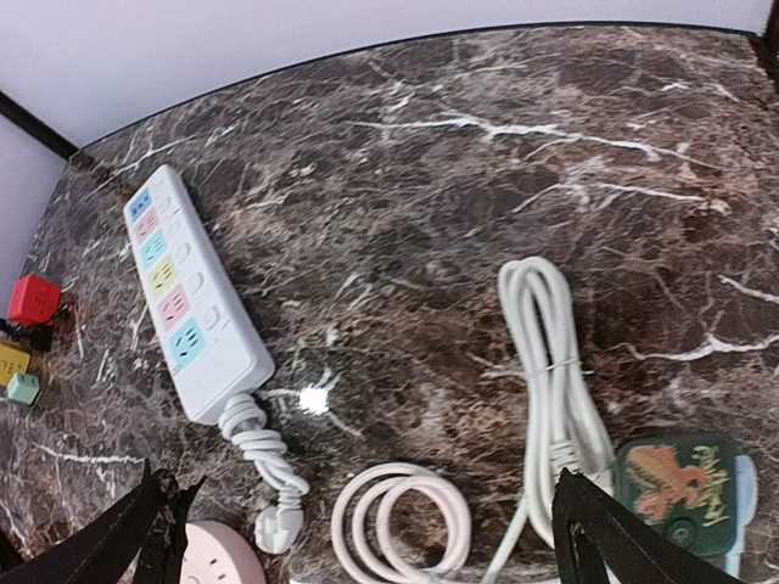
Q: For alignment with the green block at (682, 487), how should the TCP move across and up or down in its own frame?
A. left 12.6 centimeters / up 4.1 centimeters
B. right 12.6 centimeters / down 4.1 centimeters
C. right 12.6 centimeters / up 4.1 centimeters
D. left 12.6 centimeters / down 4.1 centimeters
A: B. right 12.6 centimeters / down 4.1 centimeters
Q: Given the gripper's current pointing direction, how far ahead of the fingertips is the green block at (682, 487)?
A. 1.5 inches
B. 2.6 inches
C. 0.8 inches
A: C. 0.8 inches
